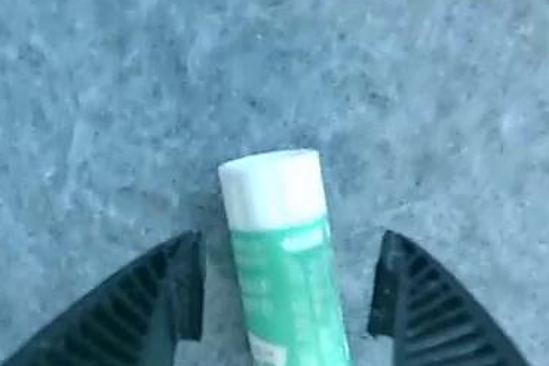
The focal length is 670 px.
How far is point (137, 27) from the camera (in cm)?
14.6
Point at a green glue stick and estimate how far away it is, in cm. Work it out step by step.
Position in the image: (288, 314)
Edge pixels: (246, 326), (341, 311)
Span in the image = sqrt((341 - 246)**2 + (326 - 311)**2) = 96 px
Actual span ~ 1.9 cm
Depth = focal length * actual span / span in the image = 670 * 1.9 / 96 = 13.3 cm
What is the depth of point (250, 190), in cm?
12.7
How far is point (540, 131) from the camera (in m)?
0.151
